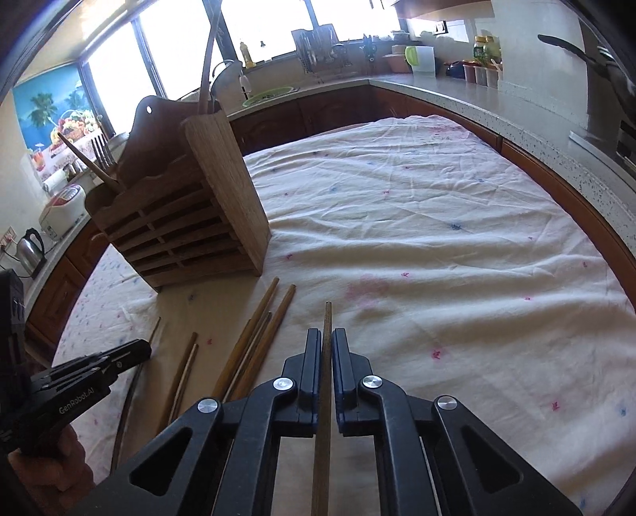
- the surface at x=467, y=287 camera range: 14.6cm.
- proximity winner the surface at x=198, y=103 vs the surface at x=315, y=173: The surface at x=198, y=103.
- which farther the surface at x=253, y=71 vs the surface at x=131, y=376: The surface at x=253, y=71.
- viewer distance to the surface at x=490, y=414: 9.2cm.
- the surface at x=338, y=392 camera distance: 7.3cm.
